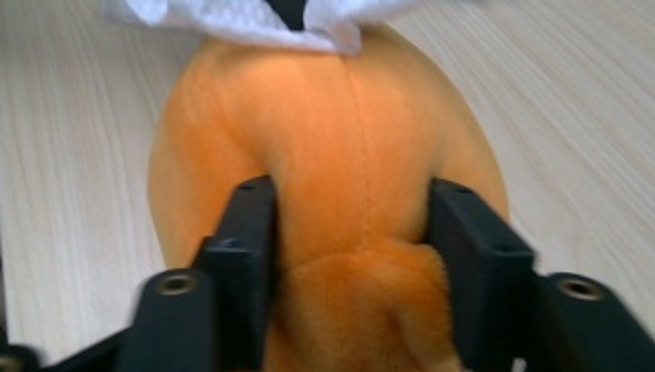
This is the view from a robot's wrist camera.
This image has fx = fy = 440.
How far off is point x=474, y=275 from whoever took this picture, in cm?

approx. 7.6 cm

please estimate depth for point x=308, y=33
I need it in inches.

approx. 3.8 in

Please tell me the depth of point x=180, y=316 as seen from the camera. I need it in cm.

approx. 6.0 cm

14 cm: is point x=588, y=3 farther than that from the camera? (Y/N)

Y

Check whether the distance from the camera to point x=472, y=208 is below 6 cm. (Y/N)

N

